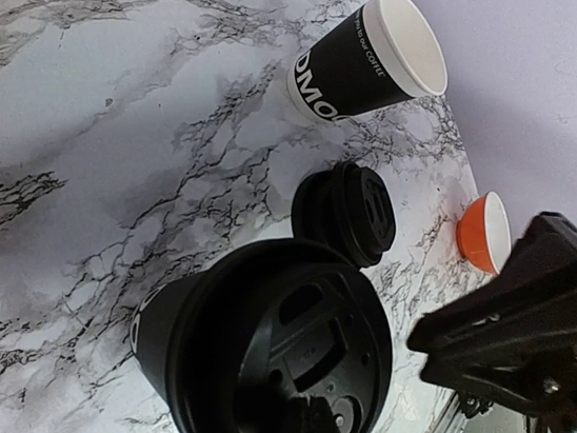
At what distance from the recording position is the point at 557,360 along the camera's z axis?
103 mm

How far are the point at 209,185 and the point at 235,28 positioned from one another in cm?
13.7

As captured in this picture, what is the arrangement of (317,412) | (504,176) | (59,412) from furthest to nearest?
(504,176) → (59,412) → (317,412)

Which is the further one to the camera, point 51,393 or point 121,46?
point 121,46

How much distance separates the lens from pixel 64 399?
14.4 cm

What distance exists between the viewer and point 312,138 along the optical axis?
11.62 inches

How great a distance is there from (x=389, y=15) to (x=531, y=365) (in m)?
0.22

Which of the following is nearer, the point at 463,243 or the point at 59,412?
the point at 59,412

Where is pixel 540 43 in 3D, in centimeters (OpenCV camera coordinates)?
(41.0, -28.9, 43.5)

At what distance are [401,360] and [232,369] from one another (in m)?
0.30

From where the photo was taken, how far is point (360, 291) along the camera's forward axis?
4.68 inches

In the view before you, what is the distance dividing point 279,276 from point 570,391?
12.8 centimetres

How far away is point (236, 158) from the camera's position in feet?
0.80

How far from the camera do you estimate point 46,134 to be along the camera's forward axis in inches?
6.36

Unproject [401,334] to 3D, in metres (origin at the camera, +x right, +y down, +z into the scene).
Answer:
(0.114, 0.120, 0.335)

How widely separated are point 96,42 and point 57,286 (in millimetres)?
147

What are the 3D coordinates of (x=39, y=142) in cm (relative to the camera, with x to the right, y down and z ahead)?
(-13.5, -4.0, 15.9)

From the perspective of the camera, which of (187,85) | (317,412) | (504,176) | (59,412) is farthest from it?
(504,176)

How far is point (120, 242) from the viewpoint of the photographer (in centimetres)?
18.2

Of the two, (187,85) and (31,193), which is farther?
(187,85)

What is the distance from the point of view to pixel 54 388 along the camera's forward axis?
14.2 centimetres

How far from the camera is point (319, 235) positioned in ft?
0.85

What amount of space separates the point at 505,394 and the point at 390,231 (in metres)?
0.20
